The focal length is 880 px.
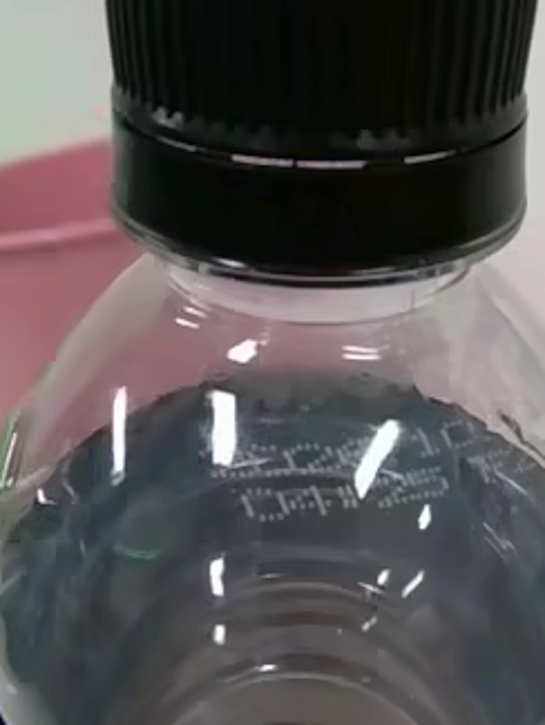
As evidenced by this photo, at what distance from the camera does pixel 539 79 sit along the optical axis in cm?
36.8

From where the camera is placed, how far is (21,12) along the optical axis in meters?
0.452

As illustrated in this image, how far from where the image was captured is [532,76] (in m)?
0.369

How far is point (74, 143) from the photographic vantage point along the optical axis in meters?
0.471

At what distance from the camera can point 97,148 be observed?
0.424 meters

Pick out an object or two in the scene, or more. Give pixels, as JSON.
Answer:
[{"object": "bottle", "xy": [307, 574]}]
